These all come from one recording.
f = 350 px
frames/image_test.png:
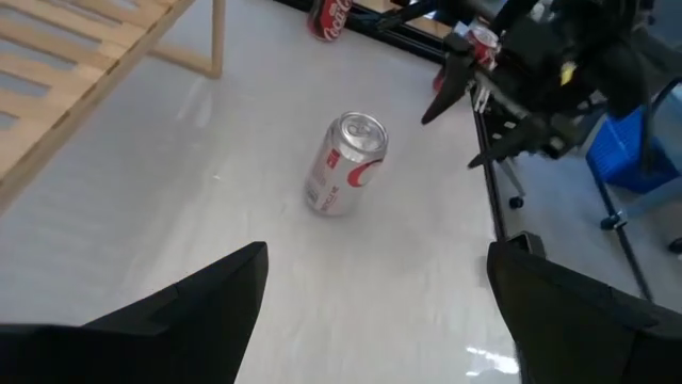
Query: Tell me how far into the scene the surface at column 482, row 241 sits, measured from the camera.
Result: 48.9 centimetres.
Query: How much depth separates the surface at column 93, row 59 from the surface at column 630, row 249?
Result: 171.2 centimetres.
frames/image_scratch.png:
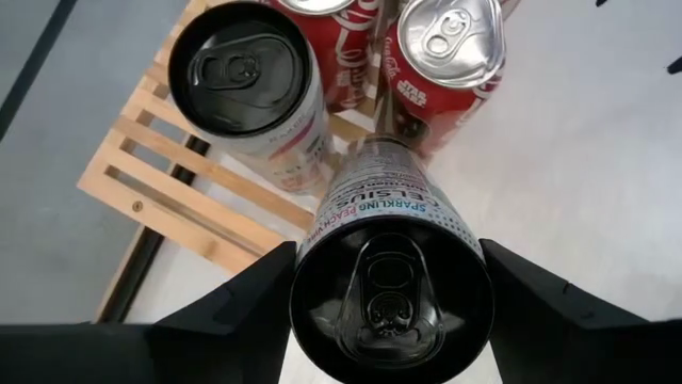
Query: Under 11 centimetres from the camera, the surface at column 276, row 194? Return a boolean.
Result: False
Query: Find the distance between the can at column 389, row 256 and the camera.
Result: 8.4 centimetres.
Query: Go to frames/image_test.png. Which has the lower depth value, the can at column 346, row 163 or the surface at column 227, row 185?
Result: The can at column 346, row 163.
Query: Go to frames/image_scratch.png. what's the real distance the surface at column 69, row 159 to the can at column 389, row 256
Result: 164.1 centimetres.
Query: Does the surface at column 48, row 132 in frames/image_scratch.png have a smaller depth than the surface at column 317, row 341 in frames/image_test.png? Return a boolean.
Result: False
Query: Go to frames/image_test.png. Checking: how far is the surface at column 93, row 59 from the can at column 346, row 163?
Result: 21.4 centimetres.
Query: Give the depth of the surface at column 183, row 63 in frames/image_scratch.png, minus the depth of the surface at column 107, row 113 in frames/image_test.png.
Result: -26.9 centimetres.
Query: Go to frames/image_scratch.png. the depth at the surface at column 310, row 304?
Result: 8.7 centimetres.
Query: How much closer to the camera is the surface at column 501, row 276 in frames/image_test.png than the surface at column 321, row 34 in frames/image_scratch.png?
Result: 7.8 centimetres.
